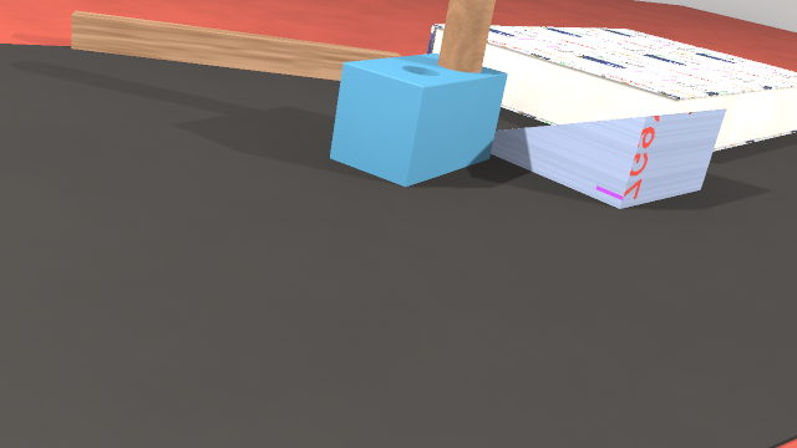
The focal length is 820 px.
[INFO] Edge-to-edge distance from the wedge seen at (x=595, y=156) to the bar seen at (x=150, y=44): 8 centimetres
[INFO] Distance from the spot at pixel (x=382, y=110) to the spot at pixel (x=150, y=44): 19 centimetres
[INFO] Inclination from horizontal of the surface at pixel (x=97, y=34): 90 deg
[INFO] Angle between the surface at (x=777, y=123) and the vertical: 0 deg
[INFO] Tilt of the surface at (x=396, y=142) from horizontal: 90 deg
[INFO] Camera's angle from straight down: 69 deg
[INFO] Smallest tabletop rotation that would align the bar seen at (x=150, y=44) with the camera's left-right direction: 12 deg
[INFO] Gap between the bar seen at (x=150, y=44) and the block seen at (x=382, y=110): 10 centimetres
